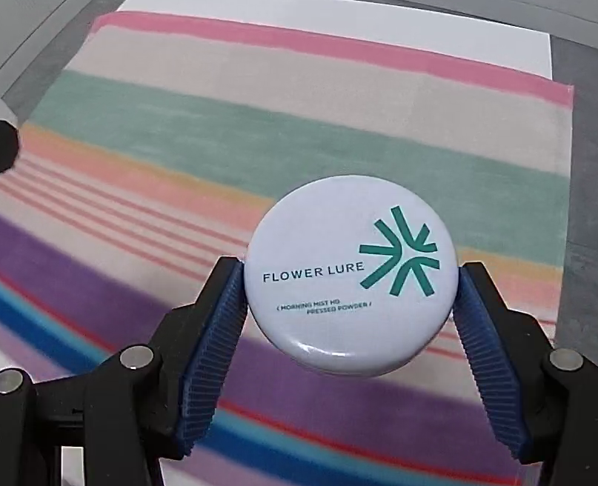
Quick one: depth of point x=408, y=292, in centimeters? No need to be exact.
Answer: about 11 centimeters
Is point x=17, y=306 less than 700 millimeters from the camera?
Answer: yes
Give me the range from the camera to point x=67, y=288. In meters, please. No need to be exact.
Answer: about 0.35 meters
